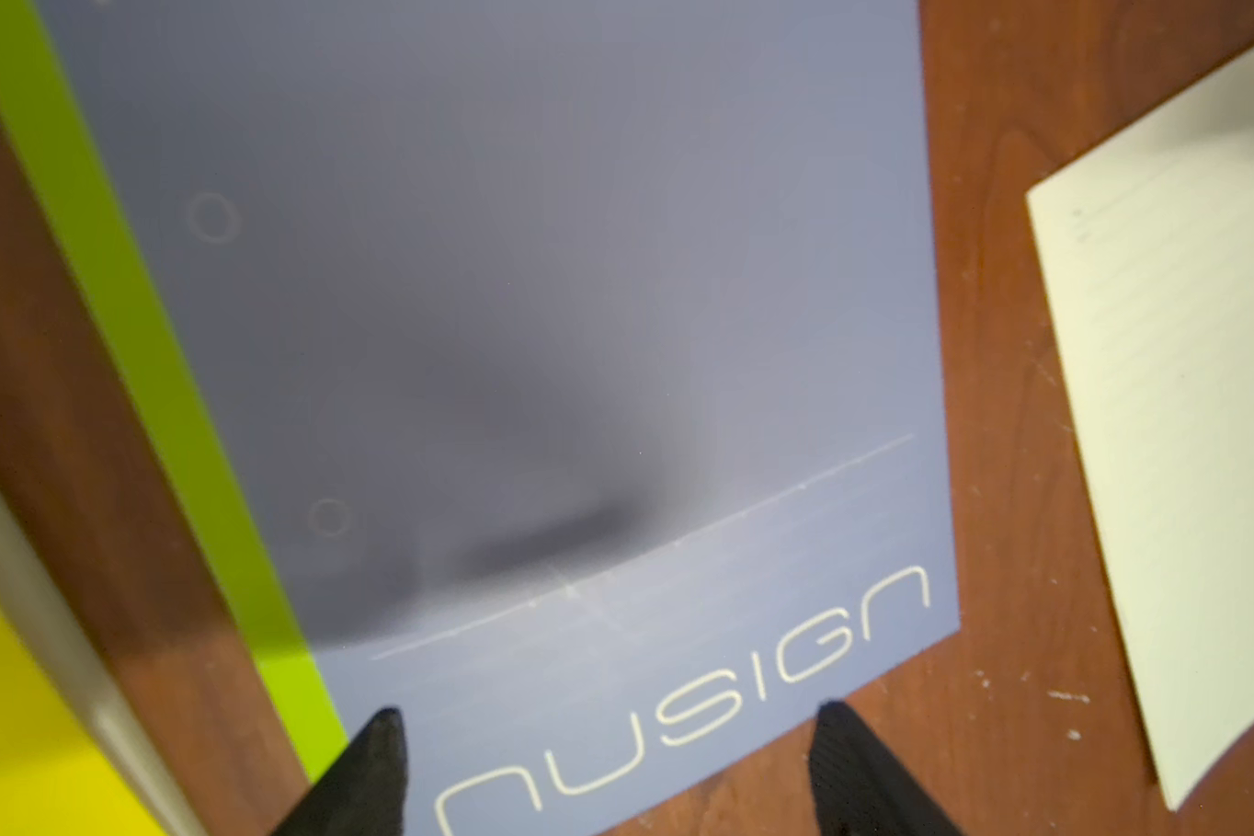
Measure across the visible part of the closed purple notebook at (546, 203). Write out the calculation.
True span ≈ 14.5 cm
Endpoints: (185, 360), (918, 43)
Span in pixels = √((918 - 185)² + (360 - 43)²) = 799 px
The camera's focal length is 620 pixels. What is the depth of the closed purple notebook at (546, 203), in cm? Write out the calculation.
Distance from the camera = focal length · true span / span in pixels = 620 · 14.5 / 799 = 11.3 cm
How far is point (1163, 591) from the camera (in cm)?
18.8
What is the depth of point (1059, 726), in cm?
18.8
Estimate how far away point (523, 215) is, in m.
0.11
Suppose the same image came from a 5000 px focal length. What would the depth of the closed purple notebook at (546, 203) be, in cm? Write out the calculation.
Distance from the camera = focal length · true span / span in pixels = 5000 · 14.5 / 799 = 90.7 cm
